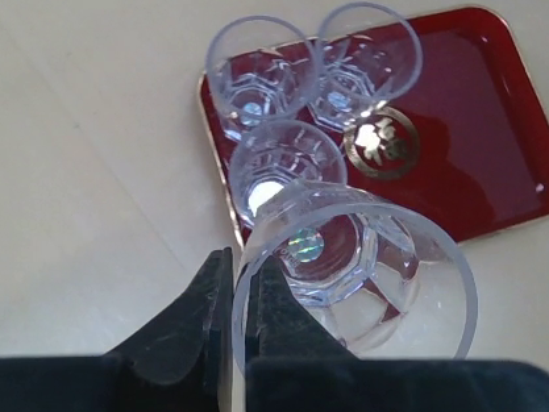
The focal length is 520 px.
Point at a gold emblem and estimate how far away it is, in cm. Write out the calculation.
Pixel: (383, 145)
Edges: (367, 119), (402, 175)
Apparent size = sqrt((402 - 367)^2 + (175 - 119)^2) = 66 px
True size ≈ 4.7 cm
Depth = focal length * true size / apparent size = 520 * 4.7 / 66 = 37.0 cm
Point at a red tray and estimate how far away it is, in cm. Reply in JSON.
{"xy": [462, 152], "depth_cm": 37.0}
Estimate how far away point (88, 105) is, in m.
0.346
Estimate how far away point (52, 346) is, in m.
0.309
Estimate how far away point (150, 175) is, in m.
0.340
